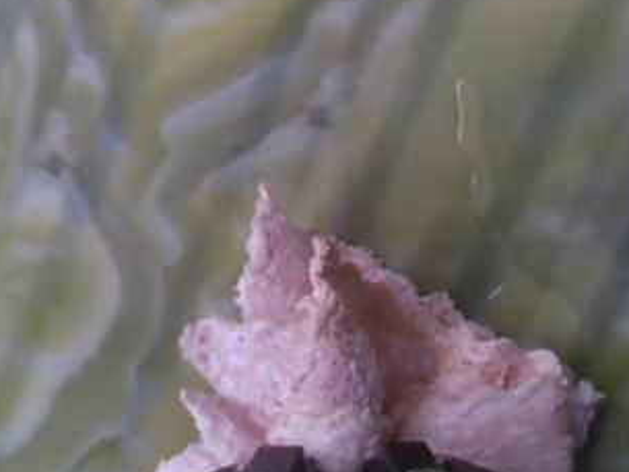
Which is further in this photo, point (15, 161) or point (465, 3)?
point (15, 161)

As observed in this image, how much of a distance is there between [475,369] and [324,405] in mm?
46

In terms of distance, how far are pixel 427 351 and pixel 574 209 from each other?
0.08 metres

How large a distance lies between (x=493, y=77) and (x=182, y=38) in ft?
0.30

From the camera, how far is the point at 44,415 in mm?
303

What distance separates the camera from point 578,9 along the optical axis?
0.26m

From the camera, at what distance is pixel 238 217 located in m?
0.28

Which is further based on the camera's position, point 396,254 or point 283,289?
point 396,254

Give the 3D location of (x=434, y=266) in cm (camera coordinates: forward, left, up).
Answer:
(28.1, -3.6, -0.9)

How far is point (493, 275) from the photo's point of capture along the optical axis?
11.00 inches

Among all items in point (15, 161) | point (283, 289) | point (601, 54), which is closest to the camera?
point (283, 289)

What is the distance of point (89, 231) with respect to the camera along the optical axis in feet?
0.95

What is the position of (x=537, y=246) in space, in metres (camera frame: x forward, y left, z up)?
(0.276, -0.067, -0.003)

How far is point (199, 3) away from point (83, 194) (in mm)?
68

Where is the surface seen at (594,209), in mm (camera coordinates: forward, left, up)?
(272, -83, 8)

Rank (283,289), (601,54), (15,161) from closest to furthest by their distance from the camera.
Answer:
(283,289) → (601,54) → (15,161)

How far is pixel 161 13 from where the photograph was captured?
273 mm

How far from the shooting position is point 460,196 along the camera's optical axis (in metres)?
0.28

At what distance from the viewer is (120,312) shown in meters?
0.29

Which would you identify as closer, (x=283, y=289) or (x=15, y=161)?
(x=283, y=289)

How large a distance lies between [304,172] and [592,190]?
3.38 inches

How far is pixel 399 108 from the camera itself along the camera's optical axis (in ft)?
0.89

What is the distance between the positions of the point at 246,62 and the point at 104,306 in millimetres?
88
